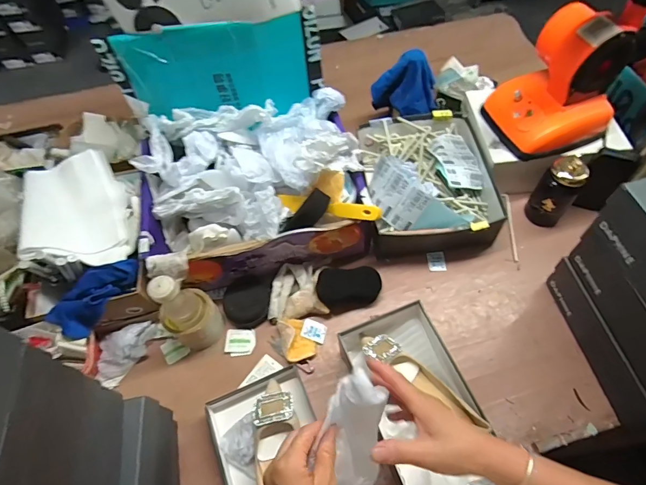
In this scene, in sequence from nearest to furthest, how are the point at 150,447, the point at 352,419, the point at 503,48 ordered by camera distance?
the point at 352,419 < the point at 150,447 < the point at 503,48

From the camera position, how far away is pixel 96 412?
0.435 metres

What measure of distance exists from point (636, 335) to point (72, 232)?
0.933m

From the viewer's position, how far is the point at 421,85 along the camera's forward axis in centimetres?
84.9

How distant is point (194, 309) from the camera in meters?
0.664

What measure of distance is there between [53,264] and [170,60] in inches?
15.30

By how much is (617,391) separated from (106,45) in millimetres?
1005

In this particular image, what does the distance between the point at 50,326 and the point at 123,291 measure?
13.5 centimetres

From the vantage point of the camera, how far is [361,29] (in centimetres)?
236.7

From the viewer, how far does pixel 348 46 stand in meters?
1.267

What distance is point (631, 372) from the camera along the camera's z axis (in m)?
0.539

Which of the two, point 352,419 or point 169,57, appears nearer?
point 352,419

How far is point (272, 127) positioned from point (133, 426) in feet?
1.764

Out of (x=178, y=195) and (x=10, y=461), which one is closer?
(x=10, y=461)

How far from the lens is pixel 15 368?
34.4 centimetres

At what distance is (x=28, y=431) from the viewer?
0.341 m

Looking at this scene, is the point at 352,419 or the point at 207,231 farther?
the point at 207,231

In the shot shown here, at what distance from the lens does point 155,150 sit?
74.6cm

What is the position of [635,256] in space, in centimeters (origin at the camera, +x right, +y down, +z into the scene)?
(43.6, 1.9, 49.6)

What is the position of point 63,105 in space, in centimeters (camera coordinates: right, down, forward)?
(-71.2, -37.4, 117.5)

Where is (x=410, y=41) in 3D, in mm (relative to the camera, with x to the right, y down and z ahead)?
(269, -598, 1186)

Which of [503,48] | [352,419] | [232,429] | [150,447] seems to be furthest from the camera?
[503,48]

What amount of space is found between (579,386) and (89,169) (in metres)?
1.003
